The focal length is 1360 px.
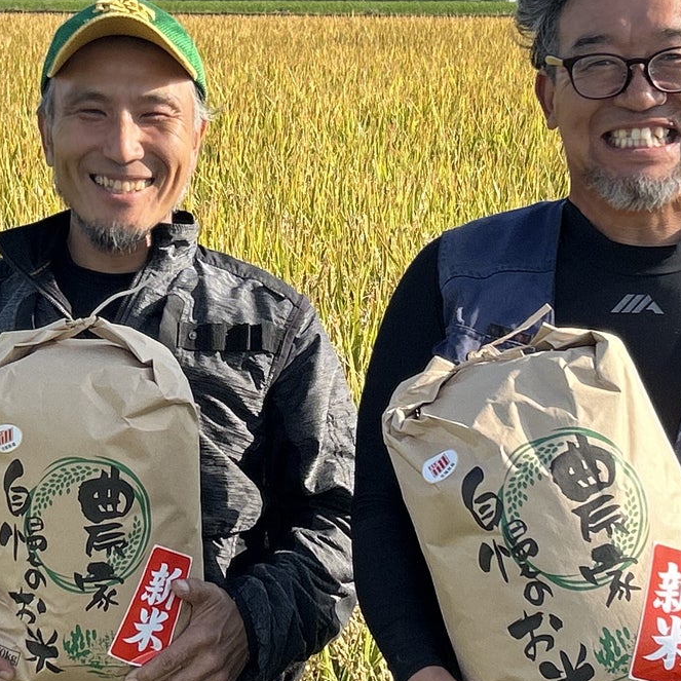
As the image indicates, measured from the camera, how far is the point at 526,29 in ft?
5.12

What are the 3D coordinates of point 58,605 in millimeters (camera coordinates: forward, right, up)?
(1363, -280, -263)

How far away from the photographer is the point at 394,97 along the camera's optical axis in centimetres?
962

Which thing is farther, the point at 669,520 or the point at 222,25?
the point at 222,25

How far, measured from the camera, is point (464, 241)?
4.86 ft

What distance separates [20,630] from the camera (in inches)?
55.1

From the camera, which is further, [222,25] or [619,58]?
[222,25]

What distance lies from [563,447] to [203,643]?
48 cm

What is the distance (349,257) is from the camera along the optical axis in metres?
4.54

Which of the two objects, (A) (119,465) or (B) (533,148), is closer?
(A) (119,465)

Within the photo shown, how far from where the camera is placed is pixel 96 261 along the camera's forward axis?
1653 millimetres

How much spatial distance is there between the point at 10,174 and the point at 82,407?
15.6 feet

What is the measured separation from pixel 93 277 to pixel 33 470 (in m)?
0.37

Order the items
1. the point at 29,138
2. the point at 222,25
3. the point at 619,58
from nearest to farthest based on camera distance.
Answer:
1. the point at 619,58
2. the point at 29,138
3. the point at 222,25

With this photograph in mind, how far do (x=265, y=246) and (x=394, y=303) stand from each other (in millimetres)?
3103

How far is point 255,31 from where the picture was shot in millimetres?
18957

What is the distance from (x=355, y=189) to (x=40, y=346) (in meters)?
4.33

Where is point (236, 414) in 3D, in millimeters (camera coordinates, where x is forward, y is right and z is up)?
(1570, -119, -85)

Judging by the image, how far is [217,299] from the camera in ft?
5.21

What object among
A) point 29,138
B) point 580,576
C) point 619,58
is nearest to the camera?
point 580,576

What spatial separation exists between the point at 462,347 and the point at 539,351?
0.19m

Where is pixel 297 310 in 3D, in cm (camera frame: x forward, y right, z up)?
(161, -5, 4)

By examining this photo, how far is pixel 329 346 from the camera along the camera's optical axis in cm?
165
